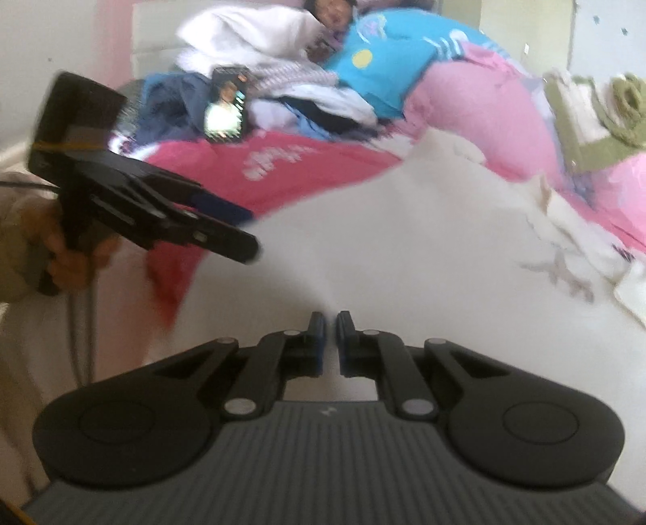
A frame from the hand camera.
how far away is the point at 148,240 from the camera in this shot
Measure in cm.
The point at 148,240 sits about 14.5 cm away.
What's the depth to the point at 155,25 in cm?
Maybe 70.5 cm.
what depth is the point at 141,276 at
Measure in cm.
Close to 26.9 cm.
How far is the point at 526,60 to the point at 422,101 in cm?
Estimated: 177.3 cm.
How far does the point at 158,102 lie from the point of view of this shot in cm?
Around 56.7 cm.
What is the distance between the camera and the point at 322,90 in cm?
Roughly 62.9 cm.
